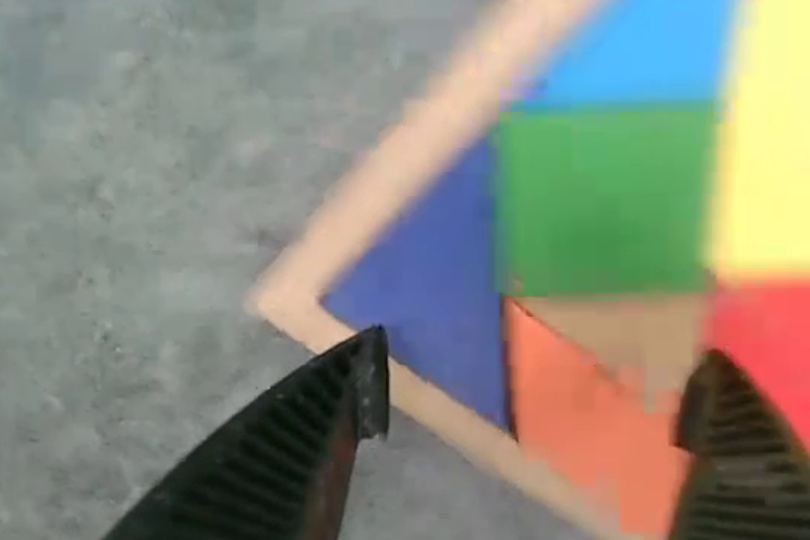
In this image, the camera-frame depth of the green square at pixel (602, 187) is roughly 12 cm.
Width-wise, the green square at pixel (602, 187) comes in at 4 cm.
